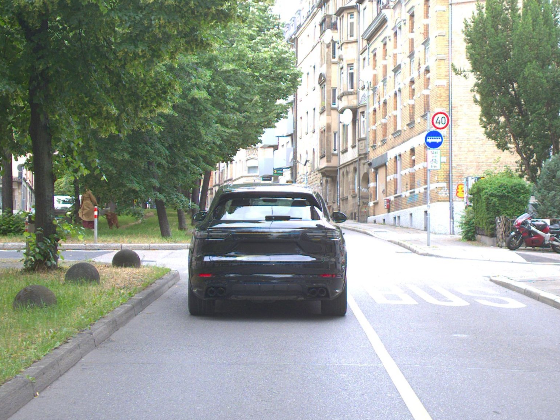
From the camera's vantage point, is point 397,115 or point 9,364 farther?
point 397,115

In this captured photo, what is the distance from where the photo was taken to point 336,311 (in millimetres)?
15071

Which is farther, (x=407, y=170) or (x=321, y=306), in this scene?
(x=407, y=170)

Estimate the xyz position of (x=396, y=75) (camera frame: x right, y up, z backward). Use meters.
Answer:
(6.36, 7.24, -68.04)

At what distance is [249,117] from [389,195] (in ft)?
93.8

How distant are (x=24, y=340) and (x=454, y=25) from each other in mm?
44071

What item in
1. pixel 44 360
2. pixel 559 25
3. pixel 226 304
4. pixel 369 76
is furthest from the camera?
pixel 369 76

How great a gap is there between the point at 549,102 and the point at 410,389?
32667 mm

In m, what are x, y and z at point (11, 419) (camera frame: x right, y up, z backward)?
(-1.77, -1.37, -8.30)

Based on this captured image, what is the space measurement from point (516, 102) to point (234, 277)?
2886 cm

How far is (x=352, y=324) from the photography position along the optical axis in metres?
15.0

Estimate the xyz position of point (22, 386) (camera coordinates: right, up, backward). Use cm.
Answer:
(-186, -126, -905)

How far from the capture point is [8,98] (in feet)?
59.2

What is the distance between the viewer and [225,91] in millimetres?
38585

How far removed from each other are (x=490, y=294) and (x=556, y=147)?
2160cm

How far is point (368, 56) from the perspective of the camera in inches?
3037

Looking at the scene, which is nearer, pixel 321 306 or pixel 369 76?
pixel 321 306

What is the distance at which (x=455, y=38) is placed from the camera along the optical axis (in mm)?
53175

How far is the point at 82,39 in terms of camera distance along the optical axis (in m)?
20.0

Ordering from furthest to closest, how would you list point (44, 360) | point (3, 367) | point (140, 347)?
1. point (140, 347)
2. point (44, 360)
3. point (3, 367)

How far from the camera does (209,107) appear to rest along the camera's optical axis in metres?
37.6

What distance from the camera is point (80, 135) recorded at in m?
19.8

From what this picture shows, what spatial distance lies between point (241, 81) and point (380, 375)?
34.7 meters
